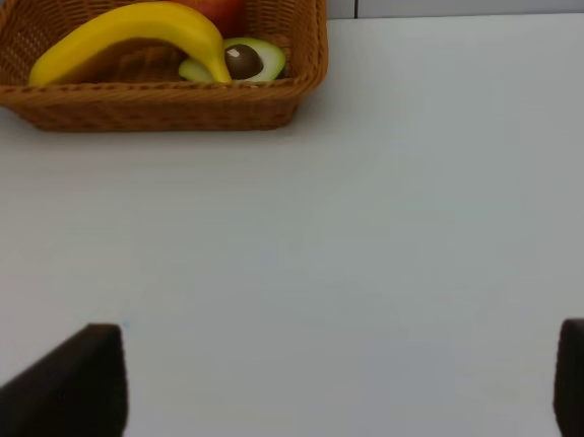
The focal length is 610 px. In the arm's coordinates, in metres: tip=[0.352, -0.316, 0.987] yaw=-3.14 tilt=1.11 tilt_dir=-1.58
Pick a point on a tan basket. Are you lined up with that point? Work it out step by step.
Tan basket: at (163, 107)
Spot straight below the gripper: below the image
Error right in the image ≈ -0.124 m
Error up in the image ≈ 0.310 m
Image right, in the arm's axes = (cos(yaw), sin(yaw)) = (cos(-3.14), sin(-3.14)) = (-1.000, -0.002)
Image up, in the arm's axes = (-sin(yaw), cos(yaw)) = (0.002, -1.000)
Move = error right * image right + error up * image up = -0.124 * (-1.000, -0.002) + 0.310 * (0.002, -1.000) = (0.125, -0.310) m
Target = tip + move = (0.352, -0.316) + (0.125, -0.310) = (0.477, -0.626) m
Distance to move = sqrt(0.125^2 + (-0.310)^2) = 0.334 m
Lined up (within 0.02 m)? 0.334 >= 0.02, so no
